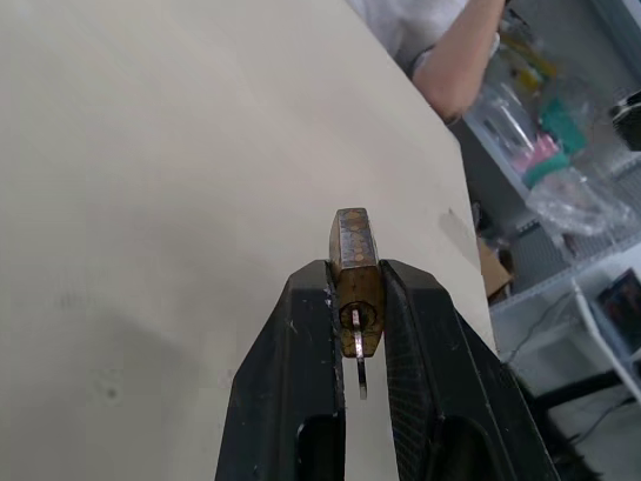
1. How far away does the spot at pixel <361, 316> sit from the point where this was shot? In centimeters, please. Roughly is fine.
Around 10 centimeters.
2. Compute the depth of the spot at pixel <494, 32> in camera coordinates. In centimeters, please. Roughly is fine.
Depth: 73 centimeters.
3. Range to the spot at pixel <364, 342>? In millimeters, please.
Around 99 millimeters.
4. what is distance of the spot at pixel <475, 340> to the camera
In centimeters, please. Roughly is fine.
Maybe 7 centimeters.
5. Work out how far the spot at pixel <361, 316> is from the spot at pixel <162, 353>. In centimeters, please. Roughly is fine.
They're about 5 centimeters apart.
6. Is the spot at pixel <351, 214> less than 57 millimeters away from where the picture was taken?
no
